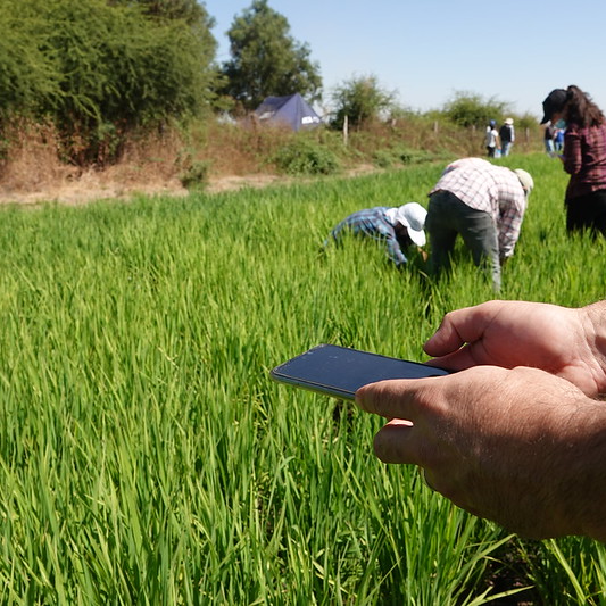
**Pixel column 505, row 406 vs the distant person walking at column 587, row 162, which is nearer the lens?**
pixel column 505, row 406

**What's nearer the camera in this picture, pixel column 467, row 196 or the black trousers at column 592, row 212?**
pixel column 467, row 196

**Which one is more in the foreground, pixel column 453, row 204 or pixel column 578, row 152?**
pixel column 453, row 204

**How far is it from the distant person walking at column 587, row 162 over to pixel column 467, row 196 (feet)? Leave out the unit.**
3.8

